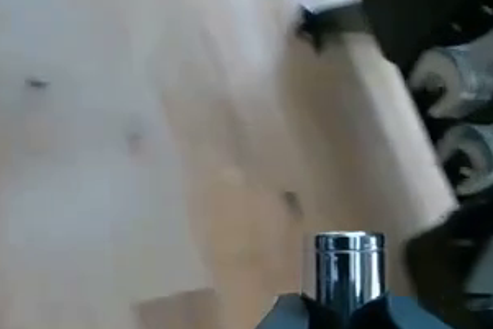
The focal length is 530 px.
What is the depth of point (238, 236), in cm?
30.4
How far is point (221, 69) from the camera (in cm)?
33.8
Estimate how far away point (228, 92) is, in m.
0.335
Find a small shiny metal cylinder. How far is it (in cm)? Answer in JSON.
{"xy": [346, 267], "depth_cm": 10.0}
